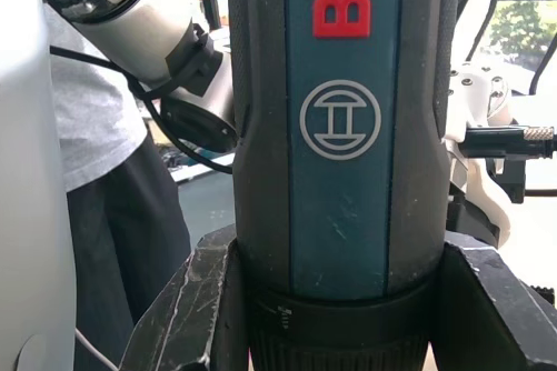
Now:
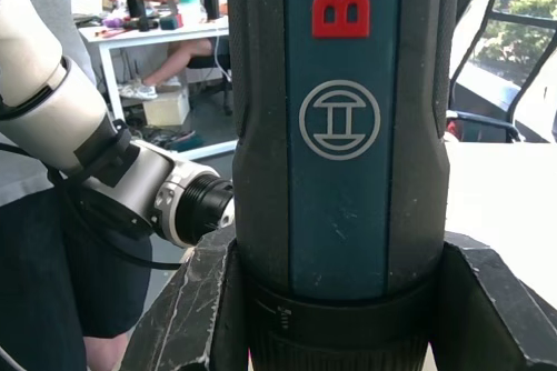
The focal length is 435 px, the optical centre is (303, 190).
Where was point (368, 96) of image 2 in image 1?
moved
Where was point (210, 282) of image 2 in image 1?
on the gripper
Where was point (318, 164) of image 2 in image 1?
moved
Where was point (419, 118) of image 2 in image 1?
on the gripper
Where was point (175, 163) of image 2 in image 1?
hidden
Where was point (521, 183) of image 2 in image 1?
out of view
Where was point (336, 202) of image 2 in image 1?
moved
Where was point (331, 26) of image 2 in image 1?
moved
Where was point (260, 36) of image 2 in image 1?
on the gripper
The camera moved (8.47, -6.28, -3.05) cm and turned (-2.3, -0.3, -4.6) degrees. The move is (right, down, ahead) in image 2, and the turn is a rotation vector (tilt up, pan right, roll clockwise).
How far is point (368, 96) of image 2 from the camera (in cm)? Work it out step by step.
Same point in image 1: it moved, so can't triangulate
Depth by eye: about 6.3 cm
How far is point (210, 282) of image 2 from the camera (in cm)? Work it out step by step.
Same point in image 1: it moves with the camera, so can't triangulate
Depth by eye: about 6.8 cm
